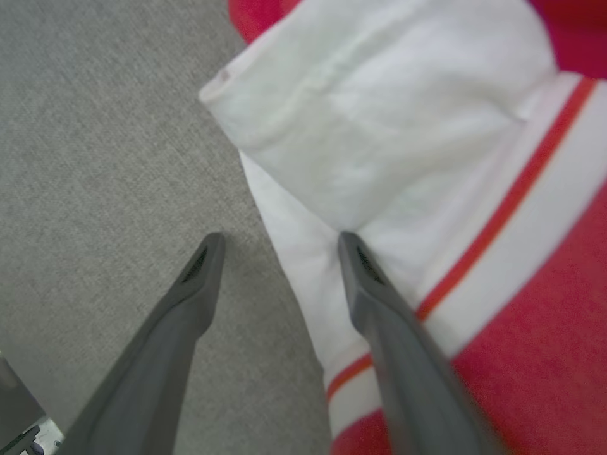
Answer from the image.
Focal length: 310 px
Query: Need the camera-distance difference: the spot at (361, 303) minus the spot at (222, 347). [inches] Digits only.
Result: -1.2
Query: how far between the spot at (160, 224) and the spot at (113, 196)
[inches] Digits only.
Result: 0.8
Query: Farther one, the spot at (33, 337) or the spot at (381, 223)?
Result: spot at (33, 337)
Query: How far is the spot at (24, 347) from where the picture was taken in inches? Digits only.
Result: 4.9
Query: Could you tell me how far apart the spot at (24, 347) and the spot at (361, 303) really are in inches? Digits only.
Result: 5.9
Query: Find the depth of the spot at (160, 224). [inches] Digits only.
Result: 4.3
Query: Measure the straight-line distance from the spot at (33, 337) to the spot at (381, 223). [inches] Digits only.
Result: 6.0
